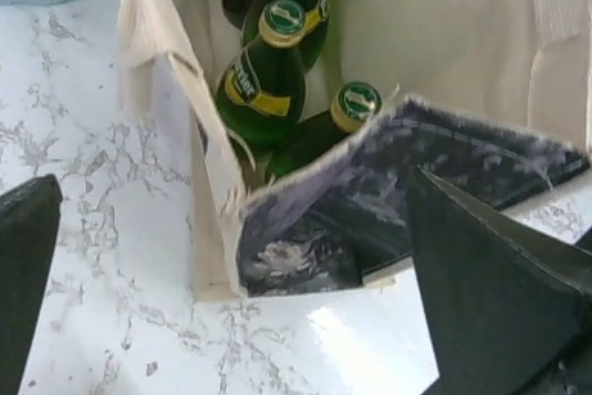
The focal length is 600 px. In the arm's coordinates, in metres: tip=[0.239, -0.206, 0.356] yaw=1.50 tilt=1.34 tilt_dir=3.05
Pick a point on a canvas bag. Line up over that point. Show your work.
Canvas bag: pixel (470, 2)
Where the gripper would land: (197, 335)
Error right in the picture ≈ 0.137 m
Error up in the picture ≈ 0.146 m
Picture right, in the arm's axes = (cos(yaw), sin(yaw)) = (cos(1.50), sin(1.50)) = (0.071, 0.997)
Picture up, in the arm's axes = (-sin(yaw), cos(yaw)) = (-0.997, 0.071)
Move = error right · picture right + error up · picture up = 0.137 · (0.071, 0.997) + 0.146 · (-0.997, 0.071) = (-0.136, 0.147) m
New position = tip + move = (0.239, -0.206) + (-0.136, 0.147) = (0.103, -0.059) m
Length of the move = √((-0.136)² + 0.147²) = 0.200 m
Lined up already (within 0.02 m)? 0.200 ≥ 0.02, so no
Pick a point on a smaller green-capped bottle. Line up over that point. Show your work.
Smaller green-capped bottle: pixel (260, 97)
Where the gripper would land: (197, 335)
Error right in the picture ≈ 0.036 m
Error up in the picture ≈ 0.141 m
Picture right, in the arm's axes = (cos(yaw), sin(yaw)) = (cos(1.50), sin(1.50)) = (0.071, 0.997)
Picture up, in the arm's axes = (-sin(yaw), cos(yaw)) = (-0.997, 0.071)
Move = error right · picture right + error up · picture up = 0.036 · (0.071, 0.997) + 0.141 · (-0.997, 0.071) = (-0.138, 0.046) m
New position = tip + move = (0.239, -0.206) + (-0.138, 0.046) = (0.101, -0.160) m
Length of the move = √((-0.138)² + 0.046²) = 0.145 m
Lined up already (within 0.02 m)? 0.145 ≥ 0.02, so no
